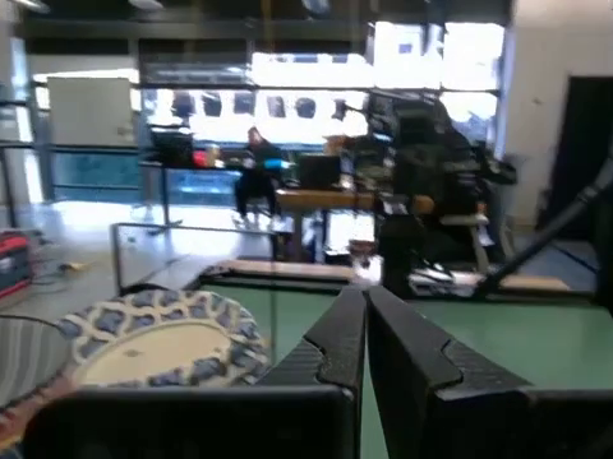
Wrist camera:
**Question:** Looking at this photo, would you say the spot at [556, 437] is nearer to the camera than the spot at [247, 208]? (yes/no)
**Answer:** yes

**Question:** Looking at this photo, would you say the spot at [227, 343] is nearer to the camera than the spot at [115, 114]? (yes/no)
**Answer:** yes

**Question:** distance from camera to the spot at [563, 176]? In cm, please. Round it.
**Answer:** 441 cm

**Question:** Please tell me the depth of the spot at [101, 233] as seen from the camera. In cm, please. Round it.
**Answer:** 427 cm

